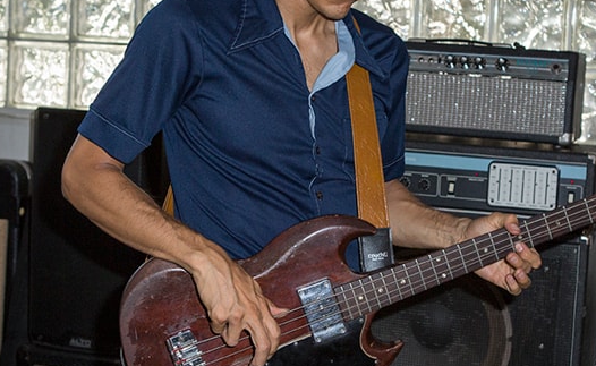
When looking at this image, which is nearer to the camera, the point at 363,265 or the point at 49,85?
the point at 363,265

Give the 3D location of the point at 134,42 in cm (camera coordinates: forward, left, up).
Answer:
(153, 23, 20)

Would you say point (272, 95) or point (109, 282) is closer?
point (272, 95)

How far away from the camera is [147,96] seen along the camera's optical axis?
1.52 m

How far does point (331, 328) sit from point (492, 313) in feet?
2.98

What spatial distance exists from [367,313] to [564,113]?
1004 mm

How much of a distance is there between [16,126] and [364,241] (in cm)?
199

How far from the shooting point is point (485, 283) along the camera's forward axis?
2.46 metres

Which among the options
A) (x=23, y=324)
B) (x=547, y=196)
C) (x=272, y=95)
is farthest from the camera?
(x=23, y=324)

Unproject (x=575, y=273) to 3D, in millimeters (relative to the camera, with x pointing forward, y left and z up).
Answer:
(2425, -625, -206)

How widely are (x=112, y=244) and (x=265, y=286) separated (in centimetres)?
118

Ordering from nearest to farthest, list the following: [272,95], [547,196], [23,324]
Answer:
[272,95], [547,196], [23,324]

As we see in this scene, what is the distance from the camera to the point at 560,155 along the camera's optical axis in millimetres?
2415

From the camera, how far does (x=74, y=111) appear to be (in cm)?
277

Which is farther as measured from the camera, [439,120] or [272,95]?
[439,120]

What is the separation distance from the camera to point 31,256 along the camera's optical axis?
2.84m

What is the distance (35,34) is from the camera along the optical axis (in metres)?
3.44

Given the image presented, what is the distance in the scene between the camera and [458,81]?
8.36 feet

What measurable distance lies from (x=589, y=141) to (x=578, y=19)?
0.34 metres

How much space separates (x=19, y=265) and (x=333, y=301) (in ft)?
5.15

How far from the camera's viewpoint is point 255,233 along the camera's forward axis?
64.3 inches

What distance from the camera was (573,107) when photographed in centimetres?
247

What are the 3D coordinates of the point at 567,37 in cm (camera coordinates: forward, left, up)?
(293, -74, 40)
